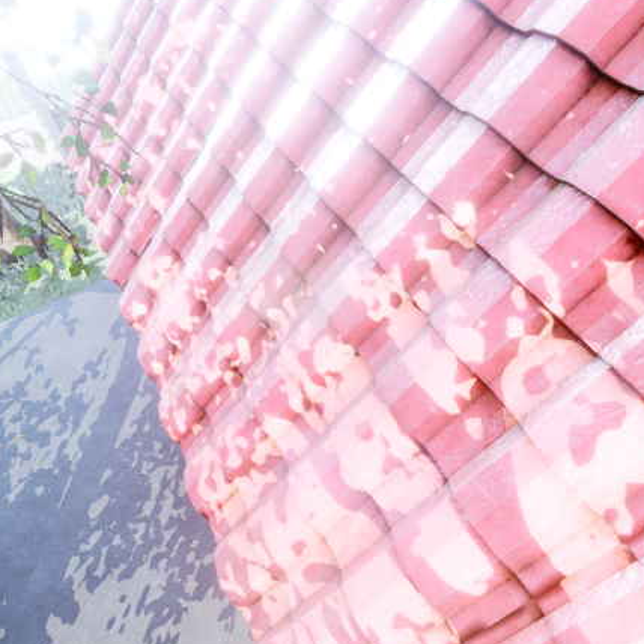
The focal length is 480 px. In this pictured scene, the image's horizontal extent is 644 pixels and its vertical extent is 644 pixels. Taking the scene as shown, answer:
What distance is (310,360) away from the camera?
281 cm

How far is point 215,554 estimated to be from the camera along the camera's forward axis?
303 centimetres

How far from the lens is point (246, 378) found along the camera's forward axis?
10.7 feet

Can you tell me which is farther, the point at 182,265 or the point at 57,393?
the point at 57,393

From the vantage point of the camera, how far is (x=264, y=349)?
324 centimetres

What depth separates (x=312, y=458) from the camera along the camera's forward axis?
2663 mm

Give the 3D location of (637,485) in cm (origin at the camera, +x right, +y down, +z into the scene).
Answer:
(114, 60, 168)

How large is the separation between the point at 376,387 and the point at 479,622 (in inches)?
45.9

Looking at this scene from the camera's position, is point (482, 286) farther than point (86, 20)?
No

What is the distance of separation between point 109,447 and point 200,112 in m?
5.40

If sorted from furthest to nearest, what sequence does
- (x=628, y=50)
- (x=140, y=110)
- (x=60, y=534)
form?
(x=60, y=534), (x=140, y=110), (x=628, y=50)

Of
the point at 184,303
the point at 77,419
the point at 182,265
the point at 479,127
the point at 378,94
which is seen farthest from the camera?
the point at 77,419

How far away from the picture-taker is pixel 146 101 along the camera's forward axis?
5.03 m

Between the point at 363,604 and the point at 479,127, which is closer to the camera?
the point at 363,604

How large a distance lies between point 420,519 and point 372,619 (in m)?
0.55

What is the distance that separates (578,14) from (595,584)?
90.8 inches

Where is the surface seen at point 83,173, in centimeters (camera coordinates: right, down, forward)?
(-276, -167, 583)

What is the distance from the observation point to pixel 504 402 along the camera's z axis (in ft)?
6.81

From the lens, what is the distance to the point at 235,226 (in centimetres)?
360

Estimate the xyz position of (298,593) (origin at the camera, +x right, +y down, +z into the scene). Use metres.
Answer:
(-0.13, 1.56, 2.60)

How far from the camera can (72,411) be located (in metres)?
7.89

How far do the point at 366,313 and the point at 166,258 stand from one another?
90.4 inches

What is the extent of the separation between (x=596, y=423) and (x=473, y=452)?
543 millimetres
